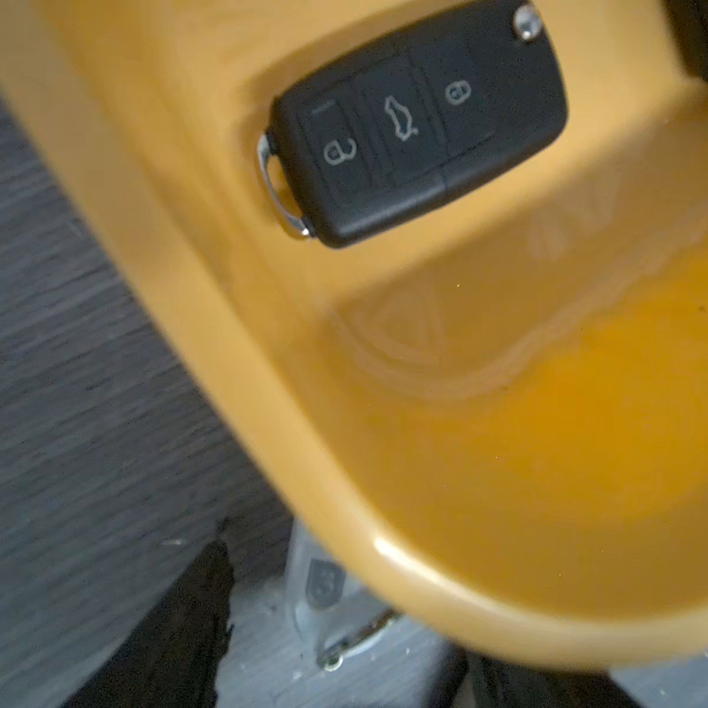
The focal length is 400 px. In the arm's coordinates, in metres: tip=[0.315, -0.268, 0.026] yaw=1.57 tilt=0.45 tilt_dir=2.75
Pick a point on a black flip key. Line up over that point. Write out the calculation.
Black flip key: pixel (416, 124)
Going straight down, the gripper lands at: (332, 543)
Offset right in the image ≈ 0.013 m
Offset up in the image ≈ 0.092 m
Image right, in the arm's axes = (cos(yaw), sin(yaw)) = (cos(1.57), sin(1.57)) = (0.001, 1.000)
Image up, in the arm's axes = (-sin(yaw), cos(yaw)) = (-1.000, 0.001)
Move = offset right · image right + offset up · image up = 0.013 · (0.001, 1.000) + 0.092 · (-1.000, 0.001) = (-0.092, 0.013) m
Target = tip + move = (0.315, -0.268) + (-0.092, 0.013) = (0.223, -0.255) m
Distance to move = √((-0.092)² + 0.013²) = 0.093 m
Lined up before the move (within 0.02 m)? 0.093 ≥ 0.02, so no
